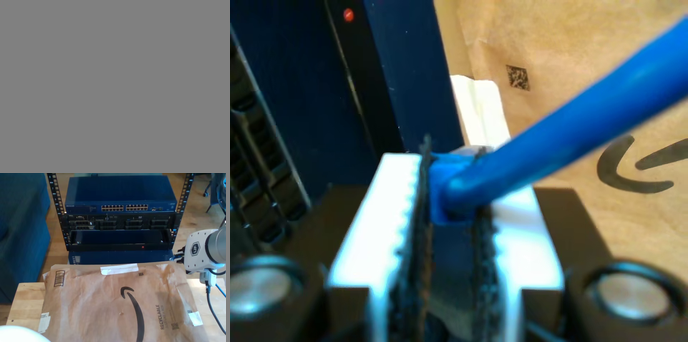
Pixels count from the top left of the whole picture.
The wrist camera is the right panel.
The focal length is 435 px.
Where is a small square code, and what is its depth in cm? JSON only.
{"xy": [518, 77], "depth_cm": 33.0}
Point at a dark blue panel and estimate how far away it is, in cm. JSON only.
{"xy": [409, 79], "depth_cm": 45.0}
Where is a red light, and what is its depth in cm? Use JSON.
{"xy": [348, 14], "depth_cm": 42.8}
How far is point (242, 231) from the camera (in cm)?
34.9
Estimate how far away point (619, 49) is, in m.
0.282
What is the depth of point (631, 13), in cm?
27.0
